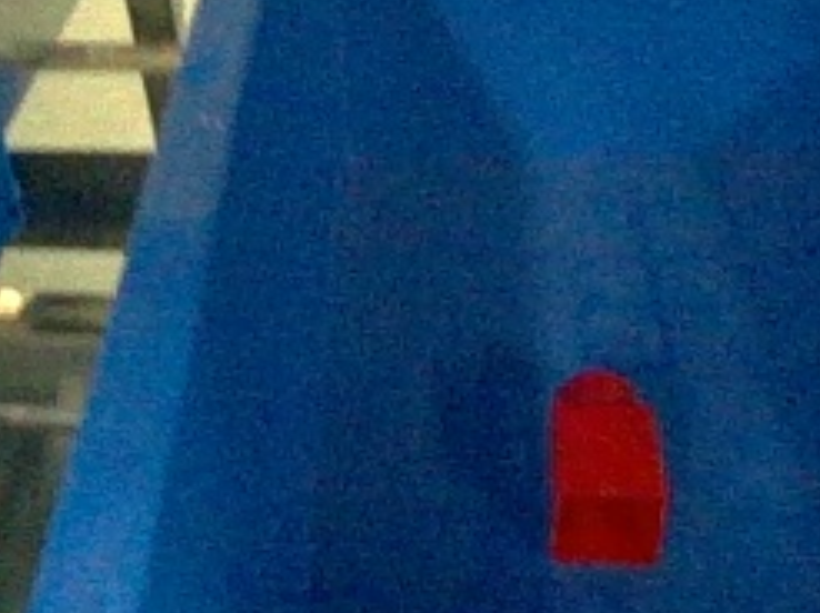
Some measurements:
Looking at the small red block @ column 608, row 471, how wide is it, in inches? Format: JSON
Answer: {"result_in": 1.3}
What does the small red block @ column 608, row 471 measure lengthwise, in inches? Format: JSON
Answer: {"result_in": 2.3}
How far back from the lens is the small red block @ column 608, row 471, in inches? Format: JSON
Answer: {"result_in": 15.6}
